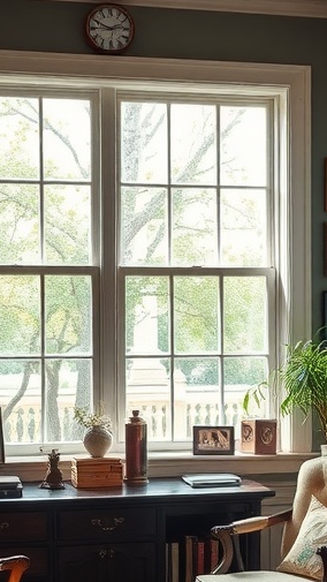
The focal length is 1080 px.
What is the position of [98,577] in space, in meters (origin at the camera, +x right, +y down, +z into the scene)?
(-0.32, 1.41, 5.21)

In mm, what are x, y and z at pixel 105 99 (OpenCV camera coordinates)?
(-312, -1023, 5955)

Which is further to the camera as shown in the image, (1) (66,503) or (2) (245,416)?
(2) (245,416)

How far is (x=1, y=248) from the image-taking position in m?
5.84

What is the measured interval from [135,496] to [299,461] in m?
1.13

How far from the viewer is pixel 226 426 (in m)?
5.87

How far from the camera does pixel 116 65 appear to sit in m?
5.87

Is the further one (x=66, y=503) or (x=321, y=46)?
(x=321, y=46)

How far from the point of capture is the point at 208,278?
6069 millimetres

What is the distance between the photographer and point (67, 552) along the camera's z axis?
5164 millimetres

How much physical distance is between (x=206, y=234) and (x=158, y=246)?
29cm

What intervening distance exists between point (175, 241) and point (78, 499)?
165 cm

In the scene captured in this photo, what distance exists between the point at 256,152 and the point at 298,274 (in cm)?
74

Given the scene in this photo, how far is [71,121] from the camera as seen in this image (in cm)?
597

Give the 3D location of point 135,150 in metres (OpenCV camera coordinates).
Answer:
(-0.15, -0.77, 6.04)

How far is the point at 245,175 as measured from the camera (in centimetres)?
616

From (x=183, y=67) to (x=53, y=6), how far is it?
0.75m

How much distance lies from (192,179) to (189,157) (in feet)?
0.40

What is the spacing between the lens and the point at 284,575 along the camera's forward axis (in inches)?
187

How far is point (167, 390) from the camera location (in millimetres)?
5961
